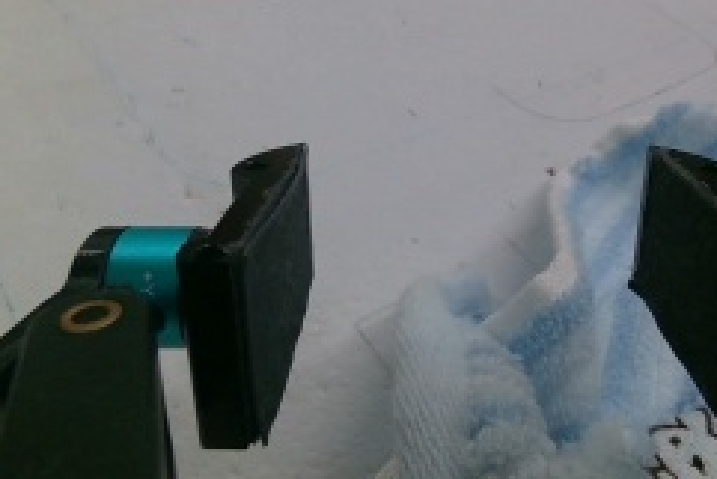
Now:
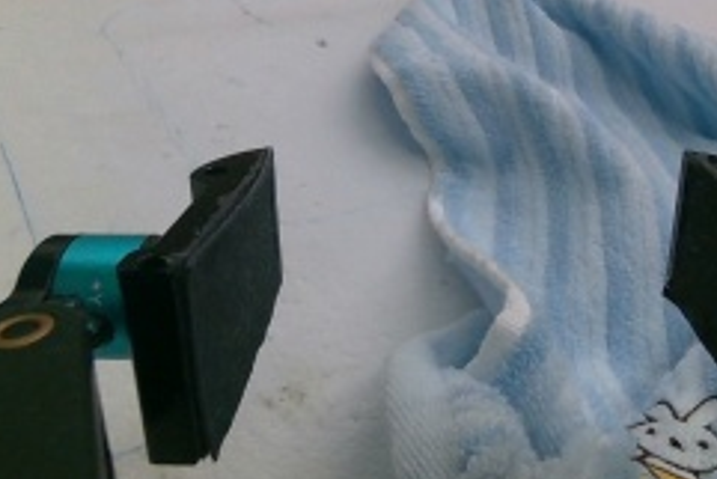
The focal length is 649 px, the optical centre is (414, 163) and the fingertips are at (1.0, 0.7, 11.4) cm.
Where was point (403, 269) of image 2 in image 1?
[372, 230]
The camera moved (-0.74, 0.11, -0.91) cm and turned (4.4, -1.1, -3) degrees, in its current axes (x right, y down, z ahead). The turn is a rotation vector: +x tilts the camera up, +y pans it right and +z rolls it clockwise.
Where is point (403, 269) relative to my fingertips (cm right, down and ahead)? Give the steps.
Same point in image 1: (372, 230)
Lens distortion: small
Without the rotation = (372, 230) rotated by (-4.4, 1.1, 3) degrees = (379, 279)
Disparity in x = 379 - 403 = -24 px
Pixels from centre = 379 - 414 = -35 px
Depth = (focal length * move right - pixels from centre * move ahead) / disparity = (649 * (-0.74) - (-35) * (-0.91)) / (-24) = (-480.26 - 31.85) / (-24) = -512.11 / (-24) = 21.3 cm
Right of the camera = (x - centre x) * depth / focal length = (403 - 414) * 21.3 / 649 = -0.4 cm
Down from the camera = (y - centre y) * depth / focal length = (269 - 163) * 21.3 / 649 = 3.5 cm
From the fingertips = (right, down, depth) - fingertips = (-0.4, 3.5, 21.3) - (1.0, 0.7, 11.4) = (-1.4, 2.8, 9.9) cm
Between the fingers? no
